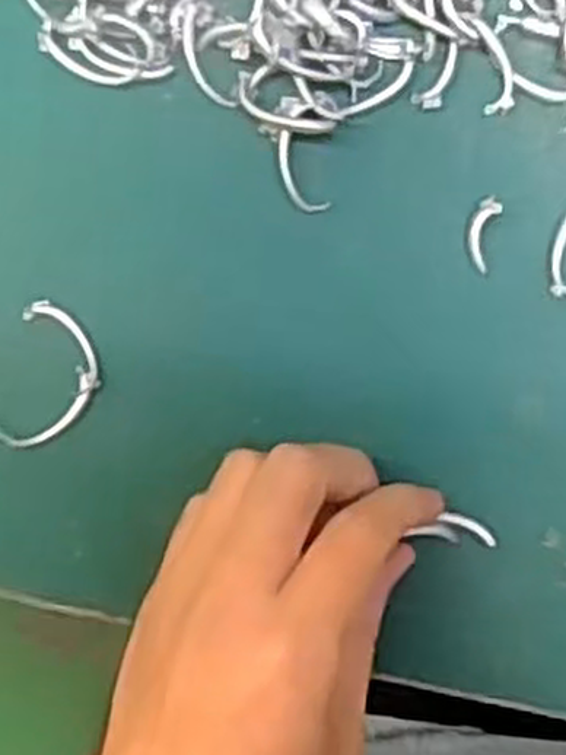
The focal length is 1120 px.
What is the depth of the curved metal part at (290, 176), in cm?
30.8
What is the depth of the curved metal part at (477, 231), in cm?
30.6
